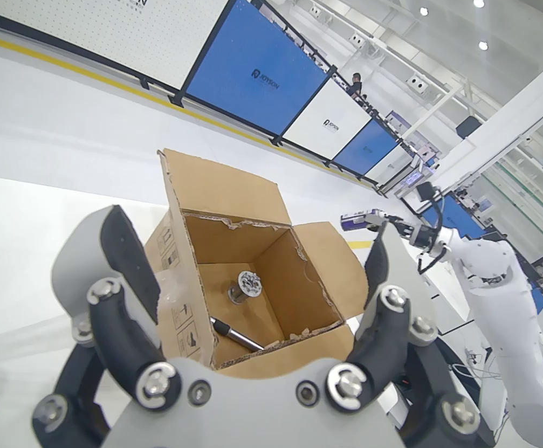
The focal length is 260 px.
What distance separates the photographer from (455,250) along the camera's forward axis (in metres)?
0.56

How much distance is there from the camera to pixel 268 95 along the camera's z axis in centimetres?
271.9

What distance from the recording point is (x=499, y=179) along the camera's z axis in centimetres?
647.4

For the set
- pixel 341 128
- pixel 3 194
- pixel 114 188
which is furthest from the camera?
pixel 341 128

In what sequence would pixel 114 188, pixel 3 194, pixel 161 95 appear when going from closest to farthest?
pixel 3 194, pixel 114 188, pixel 161 95

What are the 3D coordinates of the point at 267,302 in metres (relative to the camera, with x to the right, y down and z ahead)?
(-0.009, 0.185, 0.614)

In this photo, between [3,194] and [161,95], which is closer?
[3,194]

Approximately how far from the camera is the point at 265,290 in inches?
24.49

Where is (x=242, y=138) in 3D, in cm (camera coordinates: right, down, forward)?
(-31.9, -94.9, 281.8)

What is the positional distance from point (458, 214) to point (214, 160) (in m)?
5.34

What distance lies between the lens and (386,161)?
194.00 inches

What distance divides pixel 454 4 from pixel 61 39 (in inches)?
325.25

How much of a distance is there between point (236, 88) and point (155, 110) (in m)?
0.88

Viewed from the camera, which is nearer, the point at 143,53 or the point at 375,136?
the point at 143,53

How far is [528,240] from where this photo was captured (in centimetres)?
587.7

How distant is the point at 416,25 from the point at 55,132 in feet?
29.86

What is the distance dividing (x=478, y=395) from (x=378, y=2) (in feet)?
29.10

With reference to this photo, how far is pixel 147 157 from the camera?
161.2 cm

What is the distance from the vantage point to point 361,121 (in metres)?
3.67

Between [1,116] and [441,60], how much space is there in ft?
28.92

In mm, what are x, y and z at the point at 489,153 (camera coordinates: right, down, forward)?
(4005, -1290, 4732)

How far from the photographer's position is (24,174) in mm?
997

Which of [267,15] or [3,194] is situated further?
[267,15]
